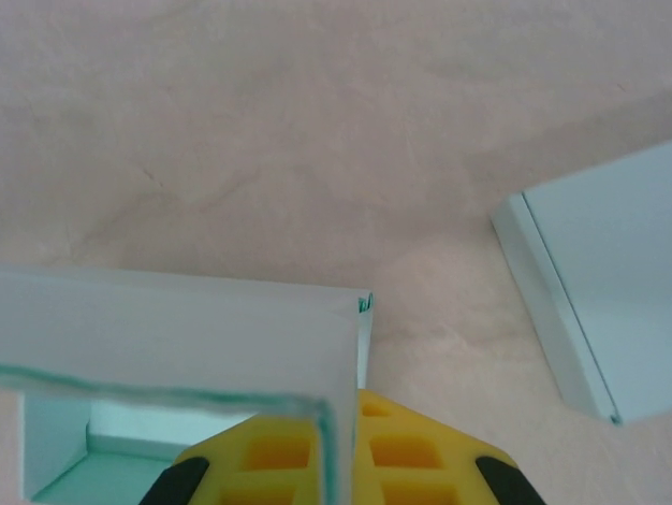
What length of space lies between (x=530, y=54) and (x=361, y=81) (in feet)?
0.323

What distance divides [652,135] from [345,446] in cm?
25.0

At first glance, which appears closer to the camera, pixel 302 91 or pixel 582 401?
pixel 582 401

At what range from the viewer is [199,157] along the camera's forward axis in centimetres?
25.4

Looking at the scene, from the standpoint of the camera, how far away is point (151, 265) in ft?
0.805

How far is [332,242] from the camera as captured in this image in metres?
0.235

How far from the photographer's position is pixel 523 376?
21.1 centimetres

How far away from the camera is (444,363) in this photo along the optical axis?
21.7 centimetres

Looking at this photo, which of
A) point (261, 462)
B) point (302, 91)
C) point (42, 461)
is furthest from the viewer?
point (302, 91)

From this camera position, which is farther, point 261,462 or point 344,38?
point 344,38

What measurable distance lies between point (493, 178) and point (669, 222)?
82 millimetres

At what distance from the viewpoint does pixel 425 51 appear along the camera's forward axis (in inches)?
9.83

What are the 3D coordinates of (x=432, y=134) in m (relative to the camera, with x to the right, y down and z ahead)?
(0.055, -0.067, 0.240)

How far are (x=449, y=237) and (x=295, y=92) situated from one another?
12.6cm

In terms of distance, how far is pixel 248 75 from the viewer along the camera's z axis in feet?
0.855

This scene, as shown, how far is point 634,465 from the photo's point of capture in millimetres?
199

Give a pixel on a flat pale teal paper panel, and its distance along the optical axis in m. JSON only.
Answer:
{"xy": [601, 305], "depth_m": 0.174}

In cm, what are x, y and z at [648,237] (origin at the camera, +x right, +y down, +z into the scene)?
(13.1, -0.6, 17.6)
